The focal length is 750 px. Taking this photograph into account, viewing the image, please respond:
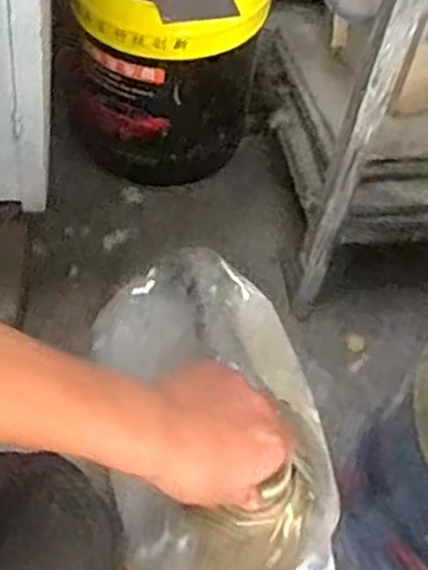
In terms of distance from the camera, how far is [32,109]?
712 millimetres

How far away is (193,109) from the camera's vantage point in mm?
998

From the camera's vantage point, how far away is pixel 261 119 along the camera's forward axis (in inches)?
44.95

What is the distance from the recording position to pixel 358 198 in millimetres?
928

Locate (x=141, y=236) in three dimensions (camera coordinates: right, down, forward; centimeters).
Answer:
(-10.5, -7.2, 107.0)

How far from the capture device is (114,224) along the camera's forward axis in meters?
1.073

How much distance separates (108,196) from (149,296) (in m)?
0.474

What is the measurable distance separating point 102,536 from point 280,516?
124 millimetres

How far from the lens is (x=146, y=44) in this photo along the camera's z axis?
2.882 ft

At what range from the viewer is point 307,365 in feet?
3.213

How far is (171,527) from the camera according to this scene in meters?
0.562

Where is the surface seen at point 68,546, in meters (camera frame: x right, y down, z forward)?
(-0.101, 0.176, 0.530)

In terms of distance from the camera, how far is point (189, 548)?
0.562 metres

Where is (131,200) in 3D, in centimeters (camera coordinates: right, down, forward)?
(-12.3, -12.6, 109.5)
